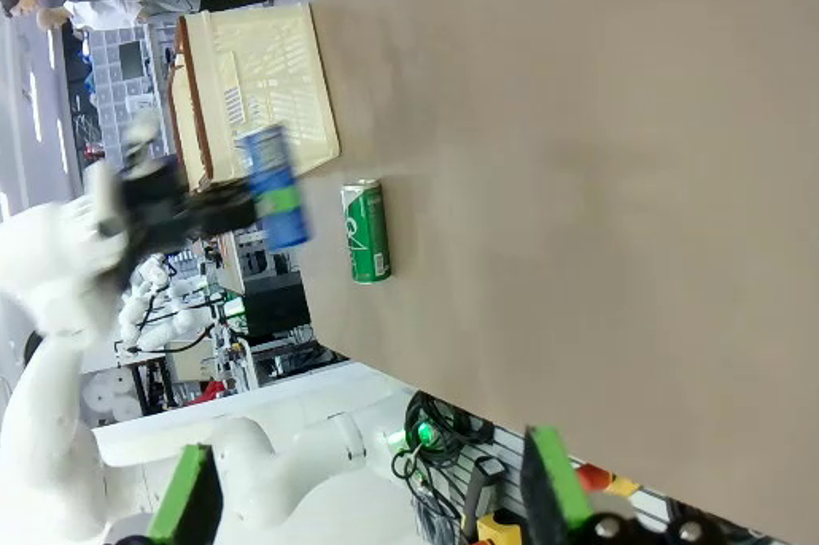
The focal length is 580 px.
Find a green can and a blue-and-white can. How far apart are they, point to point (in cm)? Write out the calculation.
Green can: at (366, 231), depth ≈ 72.3 cm
Blue-and-white can: at (275, 188), depth ≈ 58.2 cm
Difference in the image plane ≈ 10.6 cm
Depth difference = 72.3 - 58.2 = 14.1 cm
Total distance = √(difference in the image plane² + depth difference²) = √(10.6² + 14.1²) = 17.6 cm
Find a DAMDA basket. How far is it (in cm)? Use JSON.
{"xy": [255, 97], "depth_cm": 79.4}
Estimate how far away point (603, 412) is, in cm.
39.9
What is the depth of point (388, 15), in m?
0.60
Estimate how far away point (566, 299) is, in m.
0.42
